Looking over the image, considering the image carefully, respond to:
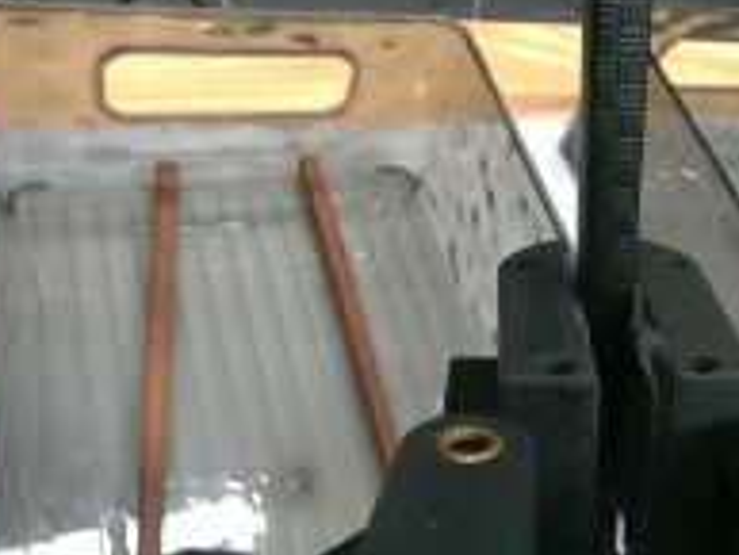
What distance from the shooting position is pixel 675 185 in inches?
11.78

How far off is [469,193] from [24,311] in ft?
0.492

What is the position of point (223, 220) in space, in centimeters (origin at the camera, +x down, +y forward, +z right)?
(-2.1, 31.8, -5.1)

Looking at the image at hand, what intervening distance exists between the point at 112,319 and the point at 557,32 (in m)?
0.306

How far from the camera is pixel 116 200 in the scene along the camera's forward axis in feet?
1.031

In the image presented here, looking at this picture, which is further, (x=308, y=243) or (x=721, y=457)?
(x=308, y=243)

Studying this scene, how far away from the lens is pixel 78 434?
0.859 ft

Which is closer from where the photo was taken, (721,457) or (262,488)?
(721,457)

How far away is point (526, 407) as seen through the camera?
77 mm

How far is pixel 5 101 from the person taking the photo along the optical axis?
283 mm

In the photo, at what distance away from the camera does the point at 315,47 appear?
28.9 centimetres

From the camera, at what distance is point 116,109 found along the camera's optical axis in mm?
302

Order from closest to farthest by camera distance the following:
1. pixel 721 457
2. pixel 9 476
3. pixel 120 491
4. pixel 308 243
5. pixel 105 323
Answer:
1. pixel 721 457
2. pixel 9 476
3. pixel 120 491
4. pixel 105 323
5. pixel 308 243

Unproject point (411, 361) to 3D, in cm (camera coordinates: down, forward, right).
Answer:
(3.0, 29.5, 1.6)

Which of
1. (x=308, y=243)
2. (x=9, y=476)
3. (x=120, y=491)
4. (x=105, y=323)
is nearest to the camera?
(x=9, y=476)

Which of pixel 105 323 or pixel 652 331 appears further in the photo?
pixel 105 323

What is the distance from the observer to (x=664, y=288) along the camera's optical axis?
8.9 centimetres

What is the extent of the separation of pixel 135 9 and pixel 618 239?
8.62 inches

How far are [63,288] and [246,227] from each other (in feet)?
0.212

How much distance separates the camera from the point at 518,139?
26.2 cm

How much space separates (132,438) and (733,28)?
0.290m

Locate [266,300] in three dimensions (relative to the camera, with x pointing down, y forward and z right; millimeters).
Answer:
(8, 300, -34)

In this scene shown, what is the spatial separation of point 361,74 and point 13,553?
0.605ft
